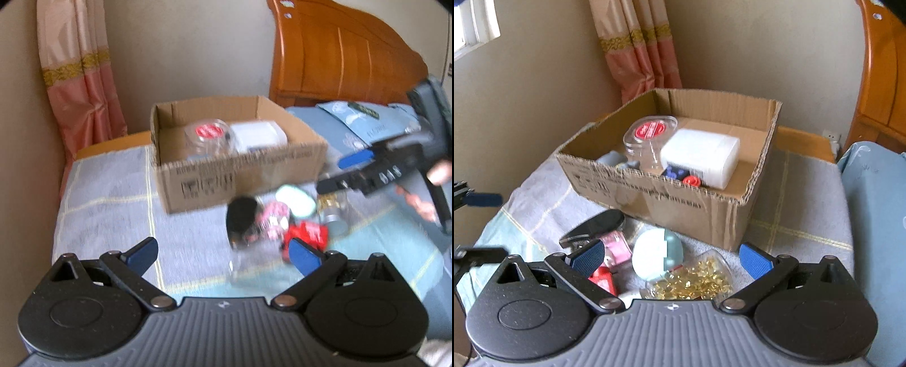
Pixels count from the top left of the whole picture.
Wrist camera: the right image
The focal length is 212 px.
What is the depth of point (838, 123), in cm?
63.5
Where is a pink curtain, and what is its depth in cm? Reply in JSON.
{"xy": [640, 51], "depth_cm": 56.0}
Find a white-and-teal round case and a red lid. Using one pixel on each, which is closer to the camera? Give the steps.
White-and-teal round case: at (657, 254), depth ≈ 19.6 cm
Red lid: at (649, 132), depth ≈ 28.4 cm
Comparison: 19.6 < 28.4
Closer to the camera: white-and-teal round case
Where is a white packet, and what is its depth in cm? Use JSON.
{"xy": [703, 158], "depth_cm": 22.9}
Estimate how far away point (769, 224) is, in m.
0.224
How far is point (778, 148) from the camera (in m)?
0.316
